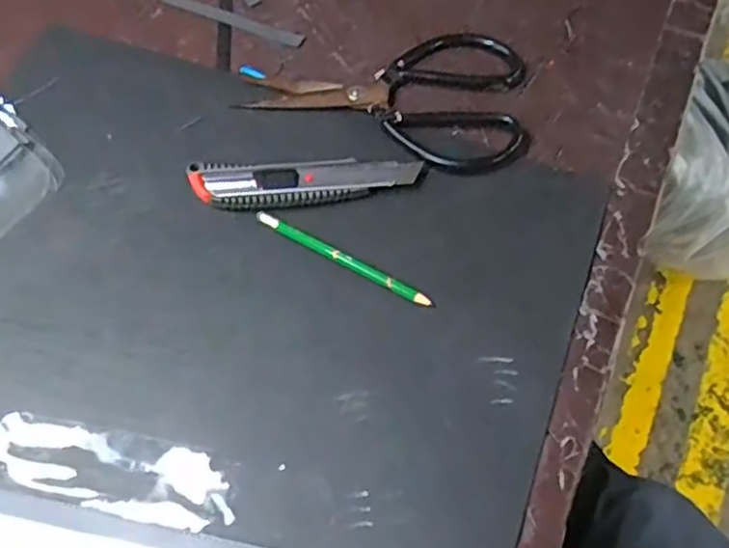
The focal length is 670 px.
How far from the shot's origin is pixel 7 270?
1.553ft

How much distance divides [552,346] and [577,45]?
266 mm

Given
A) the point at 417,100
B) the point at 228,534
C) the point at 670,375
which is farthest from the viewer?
the point at 670,375

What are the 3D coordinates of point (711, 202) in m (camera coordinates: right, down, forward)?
(0.592, -0.123, 1.148)

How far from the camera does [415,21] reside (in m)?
0.575

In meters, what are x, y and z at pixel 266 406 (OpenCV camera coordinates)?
(-0.062, 0.084, 0.424)

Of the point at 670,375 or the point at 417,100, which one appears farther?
the point at 670,375

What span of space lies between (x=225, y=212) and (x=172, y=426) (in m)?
0.155

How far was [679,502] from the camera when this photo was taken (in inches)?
19.69

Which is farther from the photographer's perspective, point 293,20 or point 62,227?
point 293,20

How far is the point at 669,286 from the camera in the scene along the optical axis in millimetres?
1296

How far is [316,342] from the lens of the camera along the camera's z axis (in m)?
0.441

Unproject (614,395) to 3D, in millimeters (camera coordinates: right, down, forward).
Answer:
(452, 218, 1213)

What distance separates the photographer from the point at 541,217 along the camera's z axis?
0.483 meters

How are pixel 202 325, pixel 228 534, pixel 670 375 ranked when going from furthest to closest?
pixel 670 375, pixel 202 325, pixel 228 534

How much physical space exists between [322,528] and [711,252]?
1018 millimetres

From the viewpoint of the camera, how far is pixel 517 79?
534 mm

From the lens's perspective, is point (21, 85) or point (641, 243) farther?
point (21, 85)

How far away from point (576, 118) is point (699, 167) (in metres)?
0.755

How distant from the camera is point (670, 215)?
1184mm

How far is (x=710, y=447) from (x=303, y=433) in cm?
101.2

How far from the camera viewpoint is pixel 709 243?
1.166m

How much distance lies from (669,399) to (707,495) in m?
0.168
